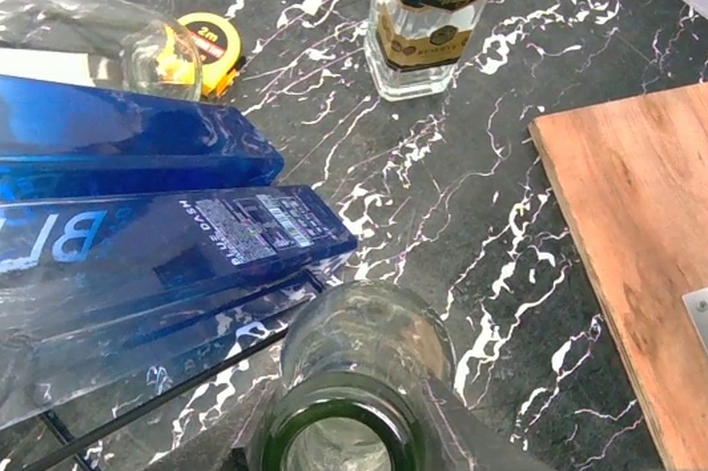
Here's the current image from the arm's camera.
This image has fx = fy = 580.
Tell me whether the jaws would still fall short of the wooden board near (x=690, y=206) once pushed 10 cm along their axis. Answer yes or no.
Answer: yes
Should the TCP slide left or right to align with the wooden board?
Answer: right
